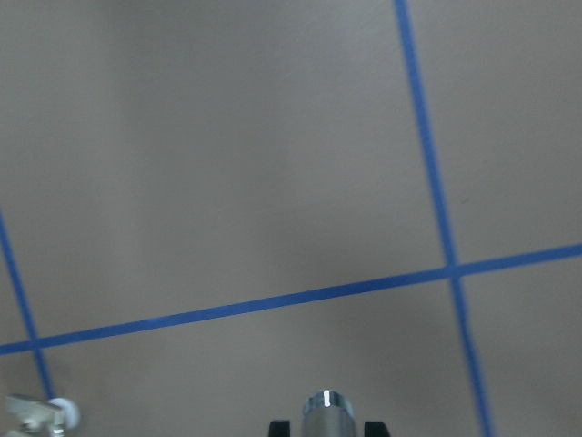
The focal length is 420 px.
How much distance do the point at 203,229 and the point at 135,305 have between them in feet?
0.318

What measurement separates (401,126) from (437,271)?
0.410 feet

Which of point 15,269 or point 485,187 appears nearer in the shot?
point 485,187

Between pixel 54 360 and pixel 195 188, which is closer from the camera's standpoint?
pixel 195 188

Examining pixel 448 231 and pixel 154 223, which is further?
pixel 154 223

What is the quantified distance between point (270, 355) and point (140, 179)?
0.195 metres

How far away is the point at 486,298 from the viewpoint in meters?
0.349

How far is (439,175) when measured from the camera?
13.56 inches

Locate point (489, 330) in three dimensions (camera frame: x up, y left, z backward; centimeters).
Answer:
(-9.5, -16.6, -35.2)

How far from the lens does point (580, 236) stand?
33.7 cm

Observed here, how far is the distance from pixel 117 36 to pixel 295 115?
0.558 ft

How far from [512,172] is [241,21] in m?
0.255

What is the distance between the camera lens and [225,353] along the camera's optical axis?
14.96 inches

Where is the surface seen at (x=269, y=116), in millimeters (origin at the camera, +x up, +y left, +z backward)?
(85, 18, -356)

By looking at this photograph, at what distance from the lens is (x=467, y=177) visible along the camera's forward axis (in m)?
0.342

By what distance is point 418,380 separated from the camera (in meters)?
0.363

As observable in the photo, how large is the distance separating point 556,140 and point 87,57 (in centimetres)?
40.0

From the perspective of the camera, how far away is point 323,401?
0.567 ft

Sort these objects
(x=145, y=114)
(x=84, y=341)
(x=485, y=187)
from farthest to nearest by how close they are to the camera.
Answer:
(x=84, y=341), (x=145, y=114), (x=485, y=187)

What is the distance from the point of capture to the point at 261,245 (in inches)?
14.45

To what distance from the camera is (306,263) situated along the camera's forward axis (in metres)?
0.364

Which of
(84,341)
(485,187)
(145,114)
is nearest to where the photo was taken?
(485,187)

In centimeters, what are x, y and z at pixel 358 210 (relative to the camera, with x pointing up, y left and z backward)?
(0.5, -5.7, -35.5)
